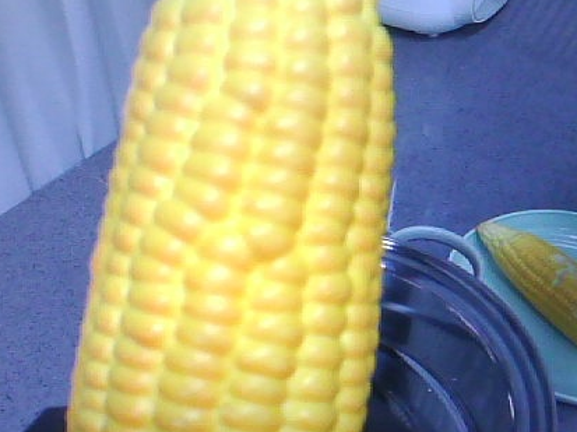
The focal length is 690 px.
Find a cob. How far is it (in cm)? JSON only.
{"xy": [240, 218], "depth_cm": 9.1}
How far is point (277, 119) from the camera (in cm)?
9.1
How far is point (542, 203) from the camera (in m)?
0.660
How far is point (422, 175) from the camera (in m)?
0.705
